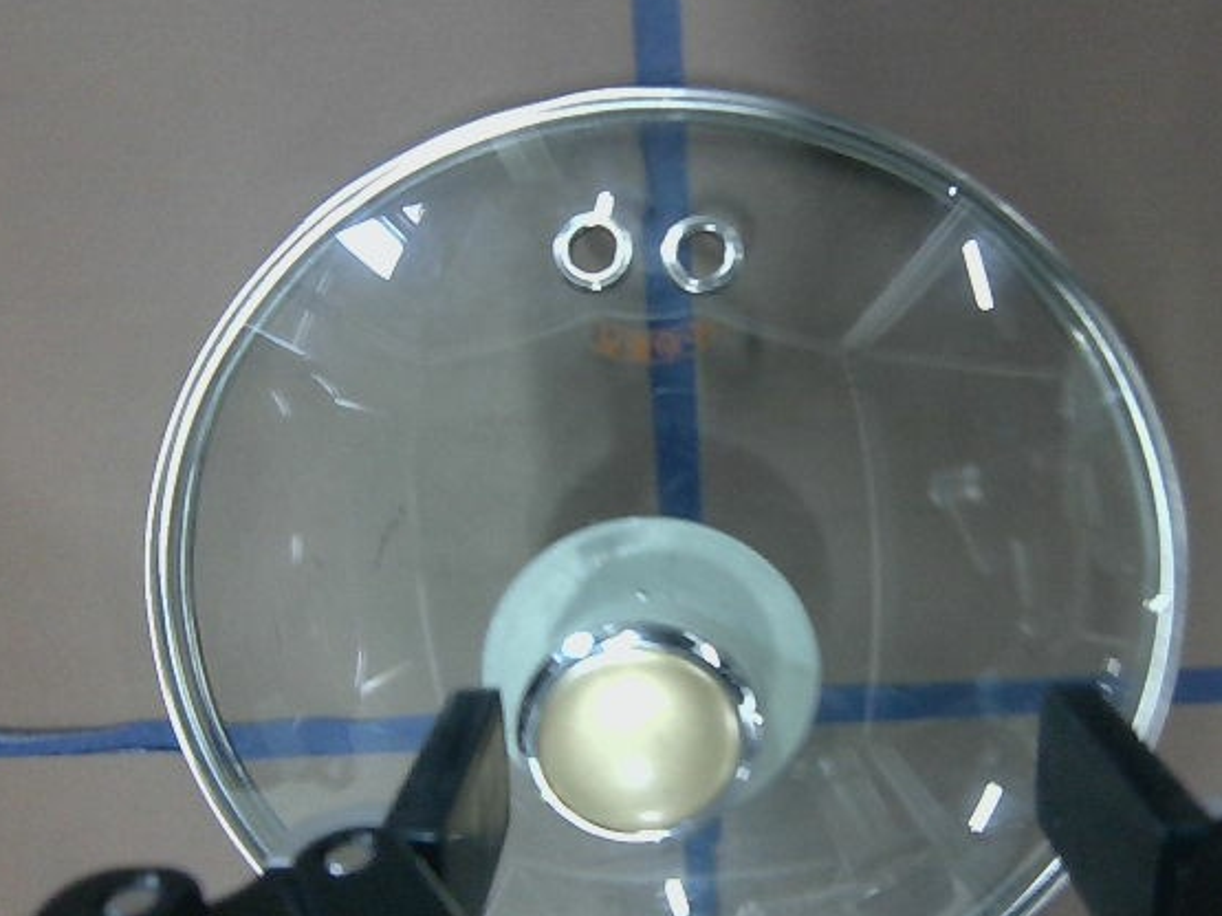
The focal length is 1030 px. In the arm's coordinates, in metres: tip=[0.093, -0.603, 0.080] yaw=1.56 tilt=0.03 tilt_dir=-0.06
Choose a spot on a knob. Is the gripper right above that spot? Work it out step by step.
Knob: pixel (635, 727)
Where the gripper would land: (762, 632)
Offset right in the image ≈ -0.023 m
Offset up in the image ≈ -0.007 m
Image right, in the arm's axes = (cos(yaw), sin(yaw)) = (cos(1.56), sin(1.56)) = (0.011, 1.000)
Image up, in the arm's axes = (-sin(yaw), cos(yaw)) = (-1.000, 0.011)
Move = offset right × image right + offset up × image up = -0.023 × (0.011, 1.000) + (-0.007) × (-1.000, 0.011) = (0.007, -0.023) m
Target = tip + move = (0.093, -0.603) + (0.007, -0.023) = (0.100, -0.626) m
Length of the move = √(0.007² + (-0.023)²) = 0.024 m
Lined up (within 0.02 m)? 0.024 ≥ 0.02, so no
